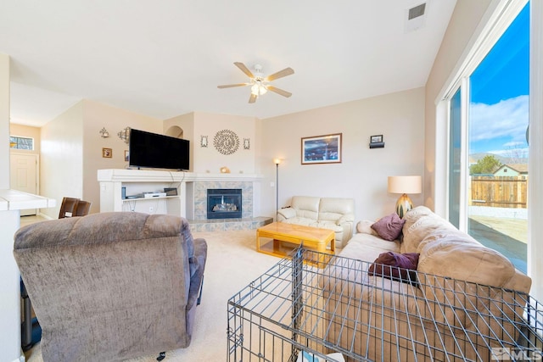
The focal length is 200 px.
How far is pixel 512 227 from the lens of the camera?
4.18ft

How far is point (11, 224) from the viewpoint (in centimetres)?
112

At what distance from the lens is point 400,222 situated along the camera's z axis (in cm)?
255

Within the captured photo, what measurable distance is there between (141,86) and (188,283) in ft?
11.7

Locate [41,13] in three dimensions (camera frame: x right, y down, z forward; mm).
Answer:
(-2247, -1639, 1909)

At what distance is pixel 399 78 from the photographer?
10.0 feet

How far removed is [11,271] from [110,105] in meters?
4.21

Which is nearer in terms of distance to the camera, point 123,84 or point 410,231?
point 410,231

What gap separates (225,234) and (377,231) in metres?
2.82

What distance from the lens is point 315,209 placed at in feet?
13.4

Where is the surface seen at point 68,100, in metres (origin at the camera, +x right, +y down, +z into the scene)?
(-4.07, -1.61, 3.92)

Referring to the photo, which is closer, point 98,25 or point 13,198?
point 13,198

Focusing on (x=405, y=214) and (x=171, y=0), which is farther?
(x=405, y=214)

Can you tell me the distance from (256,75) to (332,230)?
8.27 ft

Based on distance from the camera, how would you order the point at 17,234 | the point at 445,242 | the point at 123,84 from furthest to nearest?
the point at 123,84 → the point at 445,242 → the point at 17,234

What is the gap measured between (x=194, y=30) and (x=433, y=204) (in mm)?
3601

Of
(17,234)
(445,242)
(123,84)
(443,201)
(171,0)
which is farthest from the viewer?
(123,84)

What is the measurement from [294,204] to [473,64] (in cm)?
329

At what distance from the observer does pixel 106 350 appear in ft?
3.67

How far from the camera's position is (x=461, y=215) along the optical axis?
2.01 meters

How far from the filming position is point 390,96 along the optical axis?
3559 mm

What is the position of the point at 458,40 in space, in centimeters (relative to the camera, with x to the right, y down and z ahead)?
(168, -127, 176)

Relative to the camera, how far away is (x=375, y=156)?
3.73 meters
